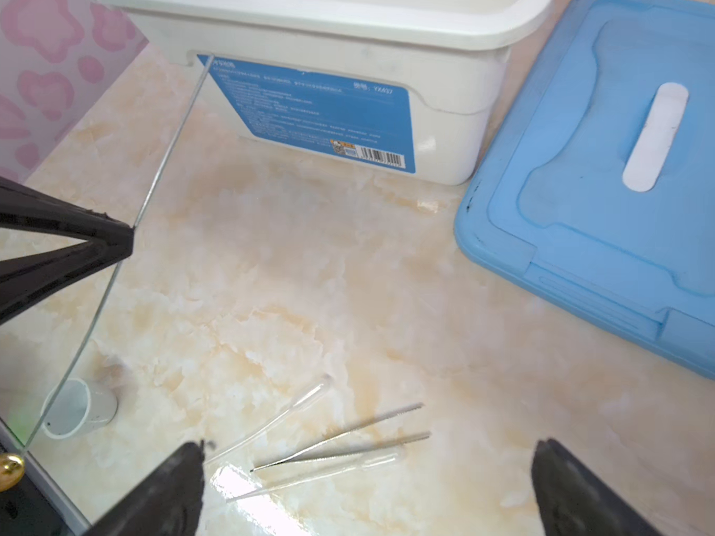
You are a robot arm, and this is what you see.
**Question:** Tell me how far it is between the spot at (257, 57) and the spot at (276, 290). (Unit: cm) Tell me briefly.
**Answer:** Estimated: 18.0 centimetres.

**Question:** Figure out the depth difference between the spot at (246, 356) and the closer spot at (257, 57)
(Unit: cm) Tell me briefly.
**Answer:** The spot at (246, 356) is farther by 6.2 centimetres.

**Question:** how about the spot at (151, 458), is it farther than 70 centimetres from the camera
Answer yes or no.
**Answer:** no

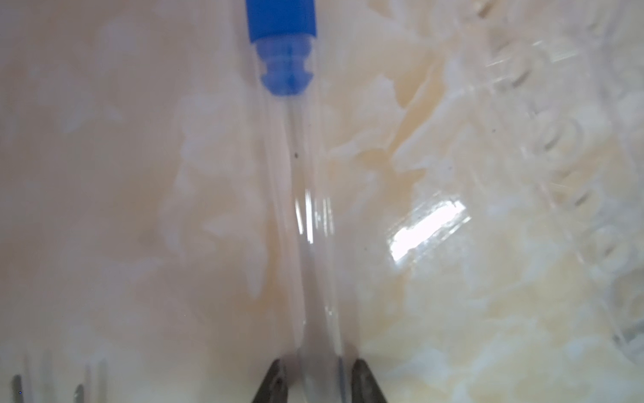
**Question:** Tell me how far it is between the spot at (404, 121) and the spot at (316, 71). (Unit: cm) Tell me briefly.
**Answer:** Estimated: 2.6 centimetres.

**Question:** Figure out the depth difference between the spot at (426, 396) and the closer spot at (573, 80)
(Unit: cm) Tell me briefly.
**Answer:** The spot at (426, 396) is farther by 2.1 centimetres.

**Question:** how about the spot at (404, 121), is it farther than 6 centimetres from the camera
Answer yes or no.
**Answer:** yes

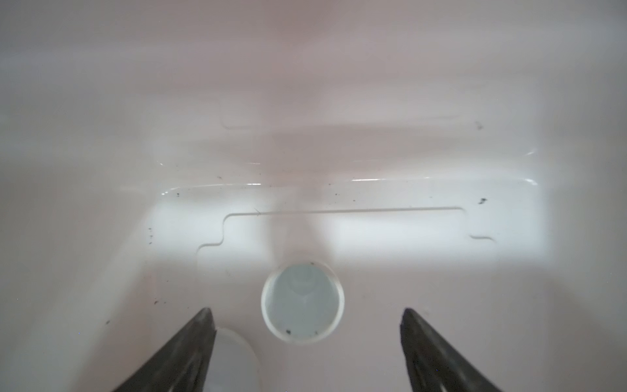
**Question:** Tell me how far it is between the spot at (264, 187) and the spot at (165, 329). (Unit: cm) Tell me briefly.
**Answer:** Estimated: 12.0 centimetres.

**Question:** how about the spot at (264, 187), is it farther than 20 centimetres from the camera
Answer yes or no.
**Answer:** no

